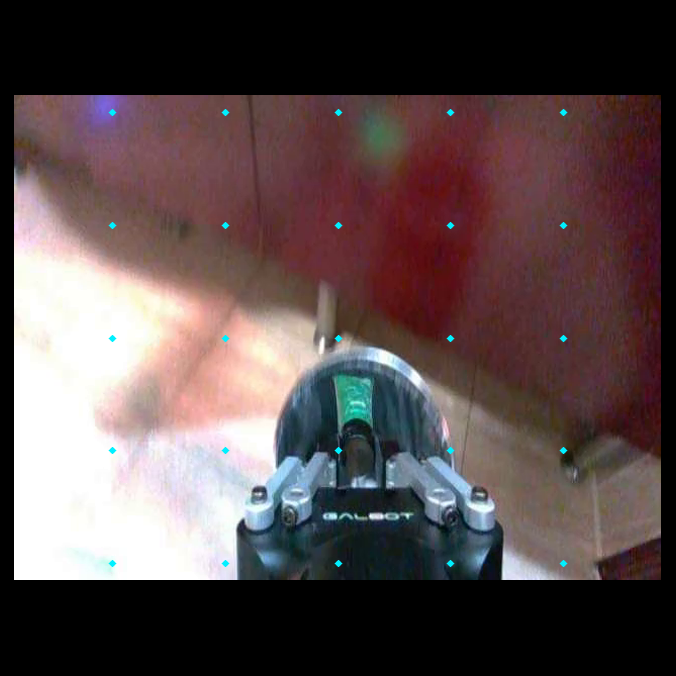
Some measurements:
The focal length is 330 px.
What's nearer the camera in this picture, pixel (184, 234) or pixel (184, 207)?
pixel (184, 207)
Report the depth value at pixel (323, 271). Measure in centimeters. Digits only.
62.9
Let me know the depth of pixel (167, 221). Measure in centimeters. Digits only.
96.7
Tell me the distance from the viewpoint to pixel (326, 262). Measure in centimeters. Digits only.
61.4
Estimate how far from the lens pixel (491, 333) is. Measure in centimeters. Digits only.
54.9
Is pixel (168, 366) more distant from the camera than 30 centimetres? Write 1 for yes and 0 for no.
1
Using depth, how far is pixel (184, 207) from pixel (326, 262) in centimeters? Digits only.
32.4
